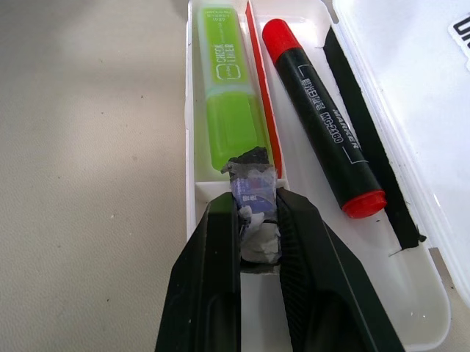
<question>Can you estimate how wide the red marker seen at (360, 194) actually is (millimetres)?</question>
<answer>17 millimetres.</answer>
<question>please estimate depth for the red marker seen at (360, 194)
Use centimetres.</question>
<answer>11.4 centimetres.</answer>
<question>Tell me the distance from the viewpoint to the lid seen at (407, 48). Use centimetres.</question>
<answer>13.1 centimetres.</answer>
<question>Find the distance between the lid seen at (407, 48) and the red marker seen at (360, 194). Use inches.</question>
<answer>2.9 inches.</answer>
